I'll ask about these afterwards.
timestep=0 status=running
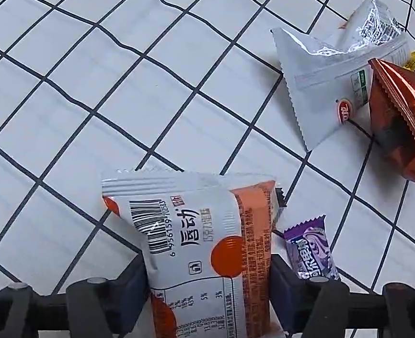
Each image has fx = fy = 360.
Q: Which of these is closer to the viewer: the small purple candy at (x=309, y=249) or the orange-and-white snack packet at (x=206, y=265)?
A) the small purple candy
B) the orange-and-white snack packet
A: B)
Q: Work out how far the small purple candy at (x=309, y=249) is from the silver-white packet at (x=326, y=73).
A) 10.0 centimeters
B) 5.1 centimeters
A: A)
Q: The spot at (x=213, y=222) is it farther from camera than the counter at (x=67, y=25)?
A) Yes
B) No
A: B)
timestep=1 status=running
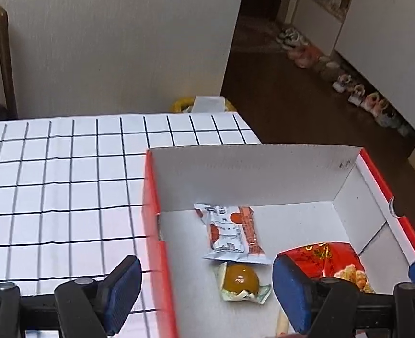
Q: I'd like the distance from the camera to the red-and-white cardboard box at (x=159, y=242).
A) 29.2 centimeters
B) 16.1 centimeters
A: A)
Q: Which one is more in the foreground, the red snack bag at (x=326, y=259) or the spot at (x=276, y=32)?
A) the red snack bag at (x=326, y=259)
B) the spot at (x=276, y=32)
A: A)
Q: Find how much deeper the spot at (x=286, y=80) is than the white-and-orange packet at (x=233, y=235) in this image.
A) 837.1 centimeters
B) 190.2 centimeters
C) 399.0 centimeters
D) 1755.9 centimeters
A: B)
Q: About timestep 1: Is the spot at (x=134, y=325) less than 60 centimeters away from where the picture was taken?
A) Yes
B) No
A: A)
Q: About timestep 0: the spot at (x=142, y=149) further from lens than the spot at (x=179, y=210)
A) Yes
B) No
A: A)
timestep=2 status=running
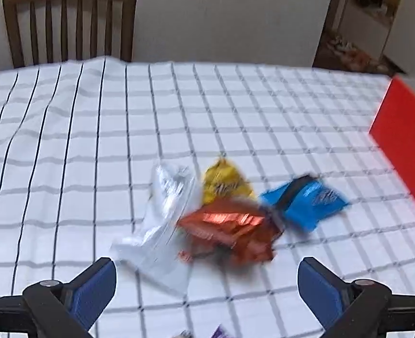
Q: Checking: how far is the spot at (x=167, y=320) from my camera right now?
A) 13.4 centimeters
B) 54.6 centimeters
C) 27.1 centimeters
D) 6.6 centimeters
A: C)
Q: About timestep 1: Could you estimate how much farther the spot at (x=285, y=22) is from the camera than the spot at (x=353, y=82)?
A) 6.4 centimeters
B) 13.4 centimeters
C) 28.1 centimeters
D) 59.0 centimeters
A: D)
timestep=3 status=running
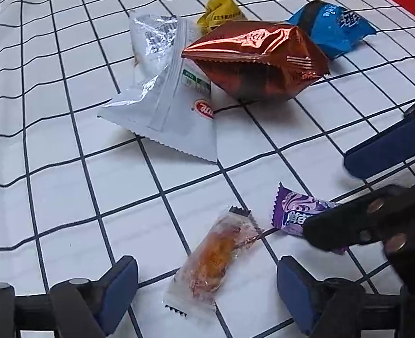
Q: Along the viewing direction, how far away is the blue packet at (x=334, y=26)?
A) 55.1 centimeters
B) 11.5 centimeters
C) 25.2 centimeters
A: C)
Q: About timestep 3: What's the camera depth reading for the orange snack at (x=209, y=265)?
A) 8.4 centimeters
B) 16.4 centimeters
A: B)
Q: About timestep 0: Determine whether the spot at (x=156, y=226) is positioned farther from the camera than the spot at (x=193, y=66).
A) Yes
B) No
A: B)
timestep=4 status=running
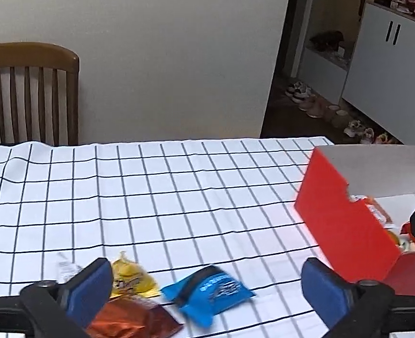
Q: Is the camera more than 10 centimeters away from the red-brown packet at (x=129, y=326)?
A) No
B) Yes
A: B)
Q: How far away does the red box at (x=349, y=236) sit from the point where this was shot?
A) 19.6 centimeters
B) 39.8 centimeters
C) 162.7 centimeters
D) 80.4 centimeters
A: B)
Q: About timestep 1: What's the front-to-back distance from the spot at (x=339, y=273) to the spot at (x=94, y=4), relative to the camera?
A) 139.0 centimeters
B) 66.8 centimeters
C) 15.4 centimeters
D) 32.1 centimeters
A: B)
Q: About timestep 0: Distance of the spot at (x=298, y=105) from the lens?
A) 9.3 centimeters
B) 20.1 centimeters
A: B)
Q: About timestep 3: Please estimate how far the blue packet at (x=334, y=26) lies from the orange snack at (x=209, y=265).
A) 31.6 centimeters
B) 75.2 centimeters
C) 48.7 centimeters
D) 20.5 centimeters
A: D)
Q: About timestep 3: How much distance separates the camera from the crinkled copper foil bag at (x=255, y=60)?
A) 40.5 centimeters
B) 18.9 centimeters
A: B)
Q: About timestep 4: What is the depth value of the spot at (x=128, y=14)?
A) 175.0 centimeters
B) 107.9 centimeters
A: B)
